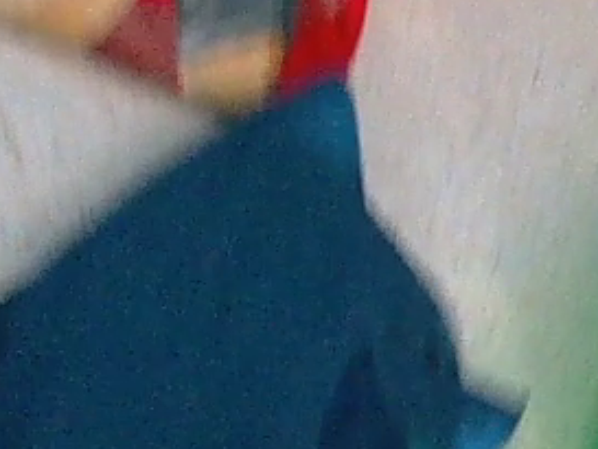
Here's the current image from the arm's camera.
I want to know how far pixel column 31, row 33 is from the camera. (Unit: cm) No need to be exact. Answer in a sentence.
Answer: I'd say 34 cm.
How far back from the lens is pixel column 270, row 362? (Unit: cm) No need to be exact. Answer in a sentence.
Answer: The camera is 32 cm from pixel column 270, row 362.
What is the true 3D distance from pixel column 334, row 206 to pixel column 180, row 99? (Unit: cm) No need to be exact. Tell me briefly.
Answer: About 7 cm apart.
